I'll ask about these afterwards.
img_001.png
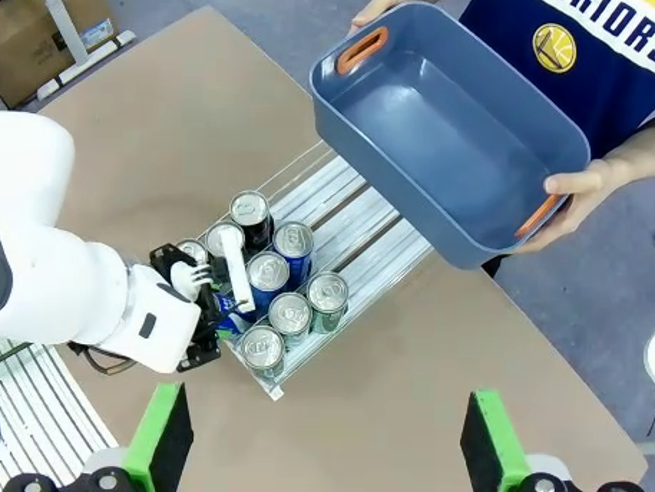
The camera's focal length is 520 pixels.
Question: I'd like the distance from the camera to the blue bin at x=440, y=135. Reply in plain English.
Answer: Approximately 622 millimeters.

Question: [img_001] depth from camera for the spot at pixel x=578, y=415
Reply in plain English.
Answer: Roughly 710 millimeters.

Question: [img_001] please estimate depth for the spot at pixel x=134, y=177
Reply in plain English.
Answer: That's 818 millimeters.

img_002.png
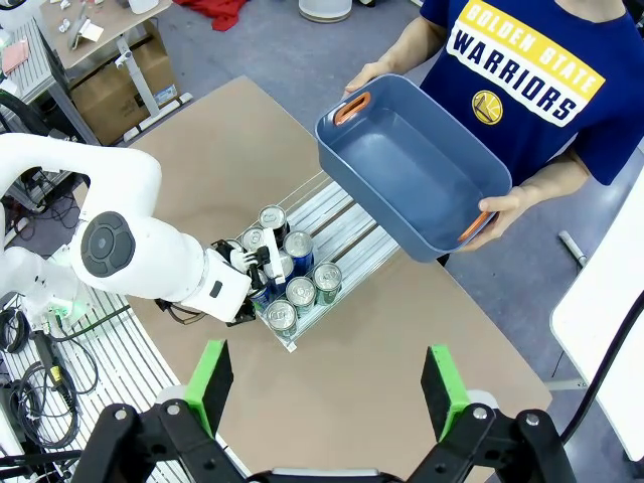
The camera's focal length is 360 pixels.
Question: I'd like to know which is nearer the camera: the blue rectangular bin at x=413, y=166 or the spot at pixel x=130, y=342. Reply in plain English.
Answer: The blue rectangular bin at x=413, y=166 is in front.

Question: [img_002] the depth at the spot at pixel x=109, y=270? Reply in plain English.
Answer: 311 millimeters, roughly.

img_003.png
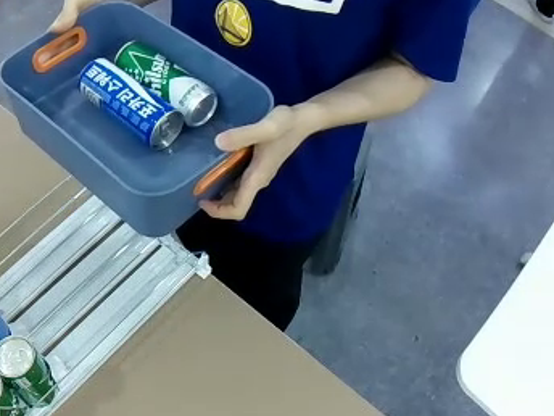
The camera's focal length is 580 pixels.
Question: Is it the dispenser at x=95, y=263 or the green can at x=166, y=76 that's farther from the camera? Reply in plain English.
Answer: The dispenser is farther.

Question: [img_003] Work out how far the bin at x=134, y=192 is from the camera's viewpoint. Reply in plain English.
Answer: The depth is 525 millimeters.

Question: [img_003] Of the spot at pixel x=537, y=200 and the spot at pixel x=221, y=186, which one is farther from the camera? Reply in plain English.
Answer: The spot at pixel x=537, y=200, by depth.

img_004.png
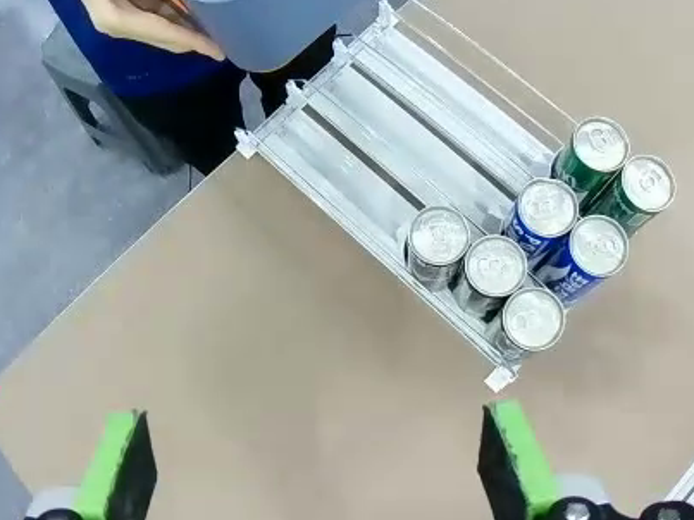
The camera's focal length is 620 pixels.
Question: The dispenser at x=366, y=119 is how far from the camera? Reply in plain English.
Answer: That's 667 millimeters.

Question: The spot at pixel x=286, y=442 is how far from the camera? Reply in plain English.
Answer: I'd say 596 millimeters.

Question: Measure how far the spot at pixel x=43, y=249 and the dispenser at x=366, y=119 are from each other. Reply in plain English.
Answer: I get 1293 millimeters.

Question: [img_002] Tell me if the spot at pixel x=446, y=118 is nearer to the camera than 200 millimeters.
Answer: No.

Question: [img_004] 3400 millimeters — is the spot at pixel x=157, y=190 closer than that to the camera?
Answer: Yes.

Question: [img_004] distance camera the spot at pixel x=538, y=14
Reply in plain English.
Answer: Around 690 millimeters.

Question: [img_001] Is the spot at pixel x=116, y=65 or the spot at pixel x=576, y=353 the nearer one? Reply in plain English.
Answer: Looks like the spot at pixel x=116, y=65.

